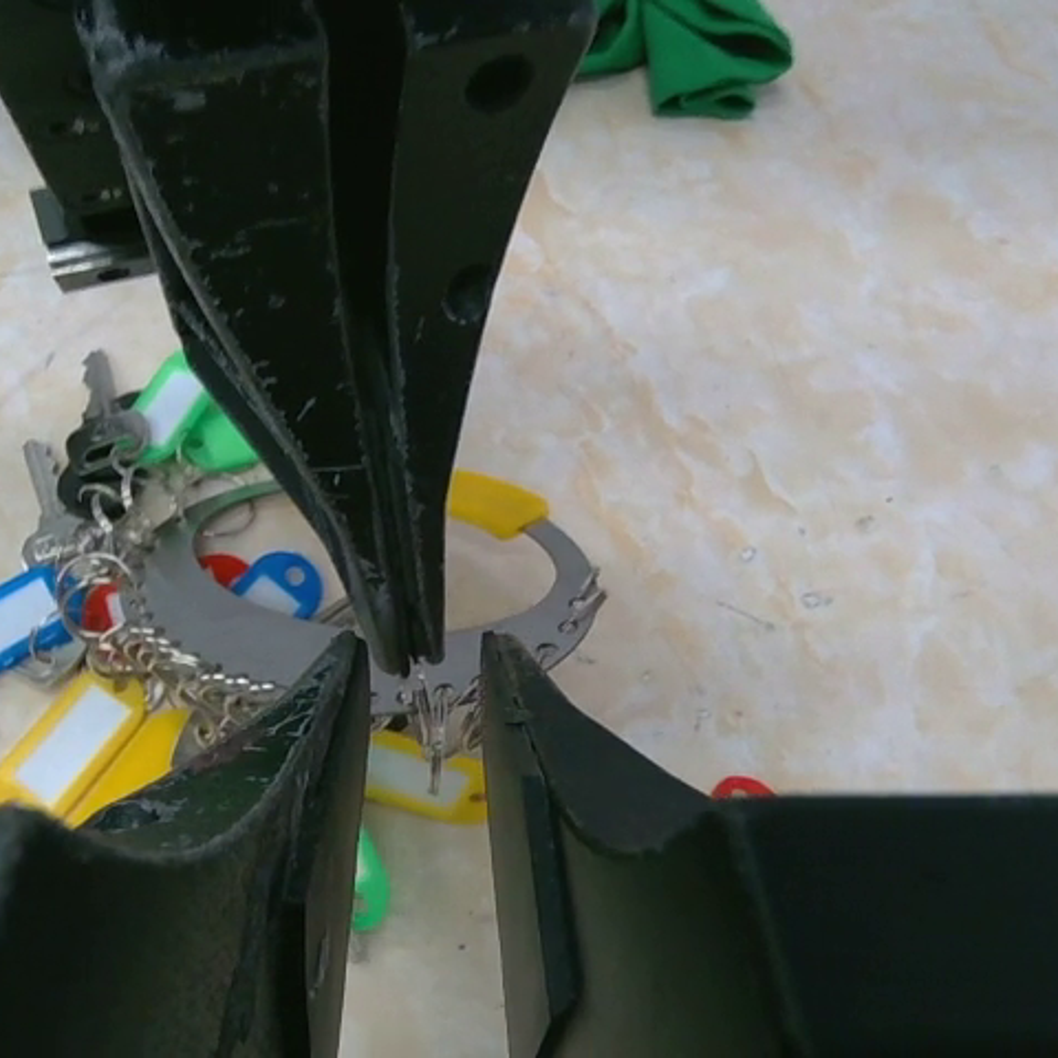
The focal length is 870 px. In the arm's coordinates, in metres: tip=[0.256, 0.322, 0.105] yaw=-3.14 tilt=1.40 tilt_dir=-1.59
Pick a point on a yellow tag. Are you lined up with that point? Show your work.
Yellow tag: at (395, 781)
Spot straight below the gripper: (406, 719)
Offset right in the image ≈ 0.003 m
Offset up in the image ≈ 0.001 m
Image right, in the arm's axes = (cos(yaw), sin(yaw)) = (cos(-3.14), sin(-3.14)) = (-1.000, -0.002)
Image up, in the arm's axes = (-sin(yaw), cos(yaw)) = (0.002, -1.000)
Move = offset right * image right + offset up * image up = 0.003 * (-1.000, -0.002) + 0.001 * (0.002, -1.000) = (-0.003, -0.001) m
Goal = tip + move = (0.256, 0.322) + (-0.003, -0.001) = (0.253, 0.321) m
Distance to move = sqrt((-0.003)^2 + (-0.001)^2) = 0.003 m
Lined up (within 0.02 m)? 0.003 < 0.02, so yes
